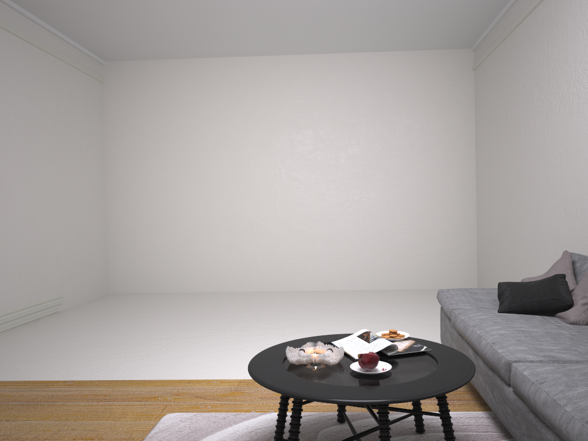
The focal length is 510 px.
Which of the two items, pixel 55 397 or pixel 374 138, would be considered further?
pixel 374 138

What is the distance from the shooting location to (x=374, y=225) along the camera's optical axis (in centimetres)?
691

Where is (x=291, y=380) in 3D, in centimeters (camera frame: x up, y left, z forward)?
(-60, 8, 191)

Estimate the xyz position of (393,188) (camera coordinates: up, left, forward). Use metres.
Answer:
(0.45, -1.06, 6.88)

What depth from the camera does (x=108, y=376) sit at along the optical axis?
343 centimetres

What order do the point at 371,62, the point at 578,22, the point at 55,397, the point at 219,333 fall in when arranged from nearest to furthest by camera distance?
the point at 55,397, the point at 578,22, the point at 219,333, the point at 371,62

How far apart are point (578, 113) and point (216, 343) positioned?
3.41 meters

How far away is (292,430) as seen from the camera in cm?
193

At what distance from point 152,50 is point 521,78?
14.7 feet

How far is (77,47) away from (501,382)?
621cm

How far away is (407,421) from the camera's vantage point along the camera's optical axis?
8.37 ft

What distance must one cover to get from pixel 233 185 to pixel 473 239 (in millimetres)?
3331

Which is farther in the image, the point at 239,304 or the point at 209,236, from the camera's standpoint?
the point at 209,236

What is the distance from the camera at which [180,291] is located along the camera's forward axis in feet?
23.1

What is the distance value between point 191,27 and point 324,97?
195cm

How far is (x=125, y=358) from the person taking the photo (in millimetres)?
3862

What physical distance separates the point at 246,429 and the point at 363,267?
4.55m

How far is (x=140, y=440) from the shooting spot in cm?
243

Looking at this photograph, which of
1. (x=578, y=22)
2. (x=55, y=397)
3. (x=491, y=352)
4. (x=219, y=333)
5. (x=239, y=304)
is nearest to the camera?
(x=491, y=352)

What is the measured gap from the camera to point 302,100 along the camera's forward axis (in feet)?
22.7

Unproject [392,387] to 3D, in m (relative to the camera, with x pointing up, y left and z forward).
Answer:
(-0.60, -0.28, 1.81)

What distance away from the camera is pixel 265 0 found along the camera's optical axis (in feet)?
16.7

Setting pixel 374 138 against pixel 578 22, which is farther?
pixel 374 138
